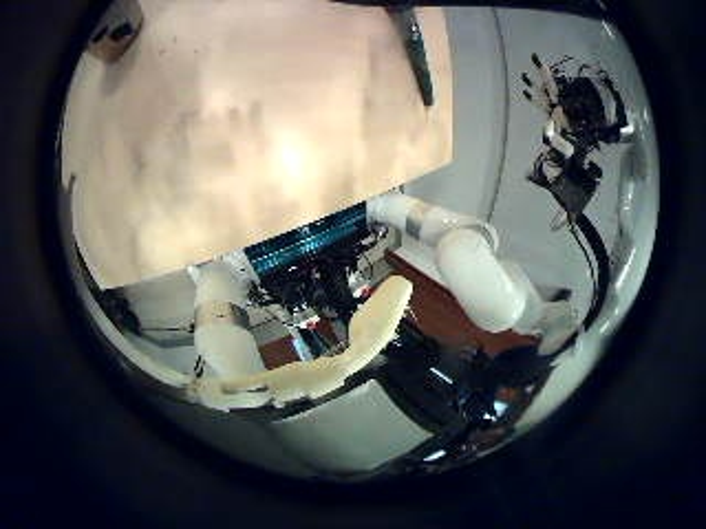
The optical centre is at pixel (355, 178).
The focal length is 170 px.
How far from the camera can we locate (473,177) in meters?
1.002

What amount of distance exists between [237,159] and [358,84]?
26.5 cm

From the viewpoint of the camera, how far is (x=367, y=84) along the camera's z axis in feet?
1.069

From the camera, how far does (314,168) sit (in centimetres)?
30.7

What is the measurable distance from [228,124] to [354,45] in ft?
0.910

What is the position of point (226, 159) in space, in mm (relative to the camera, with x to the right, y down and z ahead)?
(-197, -29, 213)

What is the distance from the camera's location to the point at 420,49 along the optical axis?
0.343 metres

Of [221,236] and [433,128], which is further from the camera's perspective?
[433,128]

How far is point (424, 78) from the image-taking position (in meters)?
0.392

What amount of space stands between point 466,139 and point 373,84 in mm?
940

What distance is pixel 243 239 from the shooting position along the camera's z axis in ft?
0.831

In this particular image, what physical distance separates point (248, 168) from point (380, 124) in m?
0.288

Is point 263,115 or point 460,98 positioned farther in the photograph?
point 460,98

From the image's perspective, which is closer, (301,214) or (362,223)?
(301,214)

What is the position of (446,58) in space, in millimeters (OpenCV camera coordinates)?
(338, -447, 483)

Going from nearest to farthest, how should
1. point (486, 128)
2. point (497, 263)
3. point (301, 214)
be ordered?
1. point (497, 263)
2. point (301, 214)
3. point (486, 128)

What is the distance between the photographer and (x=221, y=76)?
0.175 meters

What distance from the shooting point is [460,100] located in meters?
0.907

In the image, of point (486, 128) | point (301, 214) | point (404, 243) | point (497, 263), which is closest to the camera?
point (497, 263)

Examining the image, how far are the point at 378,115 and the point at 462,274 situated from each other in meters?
0.351

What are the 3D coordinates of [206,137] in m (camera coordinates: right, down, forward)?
(-0.218, -0.060, 0.187)

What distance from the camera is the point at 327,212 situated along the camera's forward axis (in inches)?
13.69

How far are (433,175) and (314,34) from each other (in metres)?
1.281
